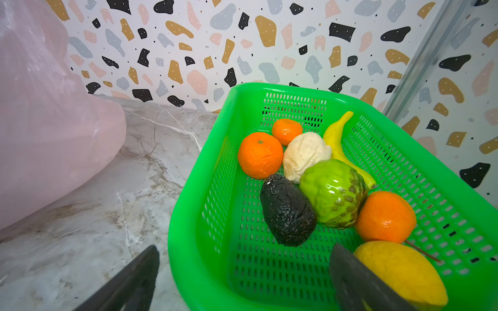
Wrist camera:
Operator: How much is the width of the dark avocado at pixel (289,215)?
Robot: roughly 2.0 inches
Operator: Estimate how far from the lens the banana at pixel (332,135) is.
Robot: It's roughly 13.6 inches from the lens.
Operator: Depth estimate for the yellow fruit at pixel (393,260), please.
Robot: Roughly 5.7 inches from the viewpoint.
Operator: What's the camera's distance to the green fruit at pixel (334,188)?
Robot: Close to 7.5 inches.
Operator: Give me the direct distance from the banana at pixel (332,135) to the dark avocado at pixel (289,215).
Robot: Roughly 9.1 inches in a straight line.
